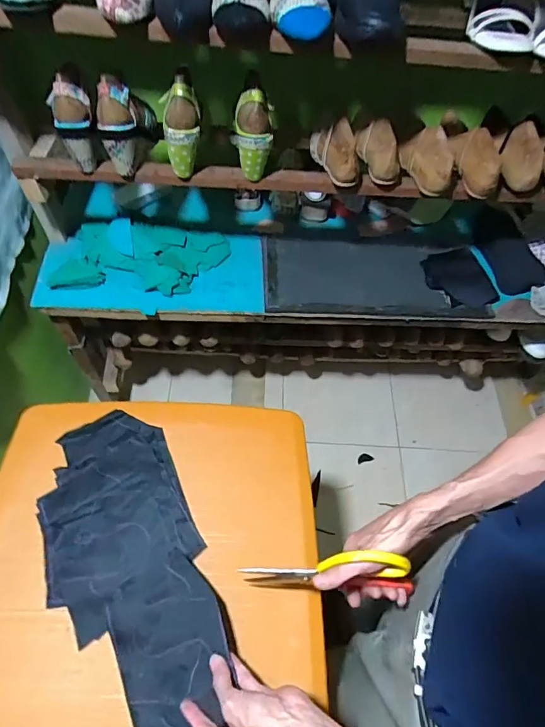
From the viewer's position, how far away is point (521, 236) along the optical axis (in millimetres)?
1195

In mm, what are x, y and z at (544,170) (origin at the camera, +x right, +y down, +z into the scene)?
(540, -384, 866)

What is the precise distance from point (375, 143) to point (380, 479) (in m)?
1.043

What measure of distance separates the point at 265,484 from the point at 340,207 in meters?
0.775

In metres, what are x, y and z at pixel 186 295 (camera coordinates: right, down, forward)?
(-0.198, -0.156, 1.004)

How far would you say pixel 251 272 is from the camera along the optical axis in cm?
104.0

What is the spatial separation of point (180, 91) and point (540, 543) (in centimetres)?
78.1

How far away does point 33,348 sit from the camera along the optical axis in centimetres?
111.1

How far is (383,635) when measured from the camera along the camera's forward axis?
23.72 inches

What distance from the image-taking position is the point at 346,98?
1044mm

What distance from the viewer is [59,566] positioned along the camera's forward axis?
0.602 m

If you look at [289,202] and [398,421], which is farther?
[398,421]

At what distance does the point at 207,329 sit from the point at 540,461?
915mm

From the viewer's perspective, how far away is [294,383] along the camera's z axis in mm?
1616

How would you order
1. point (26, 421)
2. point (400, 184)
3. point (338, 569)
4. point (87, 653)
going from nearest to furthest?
point (338, 569) < point (87, 653) < point (26, 421) < point (400, 184)

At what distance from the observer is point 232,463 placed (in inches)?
27.80

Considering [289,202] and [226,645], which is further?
[289,202]

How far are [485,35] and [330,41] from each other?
0.246 m

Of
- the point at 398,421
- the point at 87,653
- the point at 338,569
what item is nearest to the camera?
the point at 338,569

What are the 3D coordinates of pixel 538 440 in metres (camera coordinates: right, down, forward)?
(0.267, 0.077, 0.439)

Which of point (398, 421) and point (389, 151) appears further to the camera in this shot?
point (398, 421)

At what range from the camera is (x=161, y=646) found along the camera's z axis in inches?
21.77

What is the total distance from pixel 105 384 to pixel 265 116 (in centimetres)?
91.1
